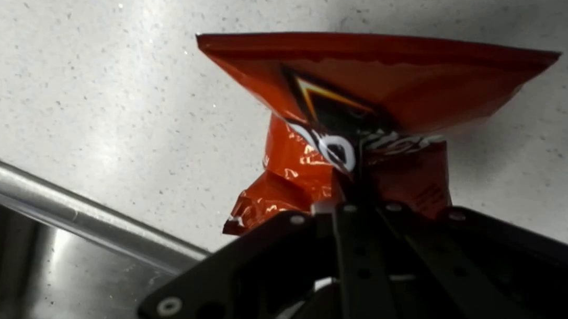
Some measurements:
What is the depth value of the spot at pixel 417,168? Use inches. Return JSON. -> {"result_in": 6.1}
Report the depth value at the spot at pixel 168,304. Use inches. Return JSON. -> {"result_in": 3.4}
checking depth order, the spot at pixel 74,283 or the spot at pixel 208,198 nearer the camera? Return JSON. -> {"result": "spot at pixel 208,198"}
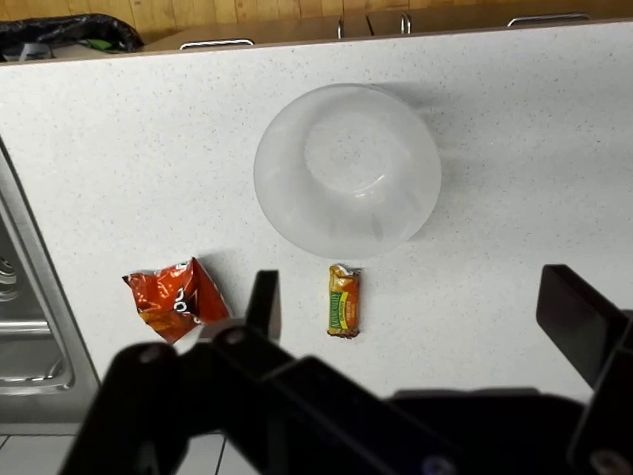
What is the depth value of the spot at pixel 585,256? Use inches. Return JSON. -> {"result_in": 24.5}
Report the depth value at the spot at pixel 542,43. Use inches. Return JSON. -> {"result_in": 20.0}
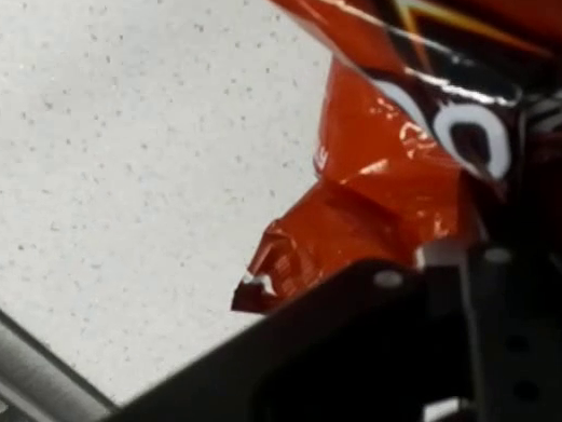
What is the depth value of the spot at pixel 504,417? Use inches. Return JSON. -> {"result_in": 3.4}
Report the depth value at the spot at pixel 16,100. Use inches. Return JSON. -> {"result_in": 14.2}
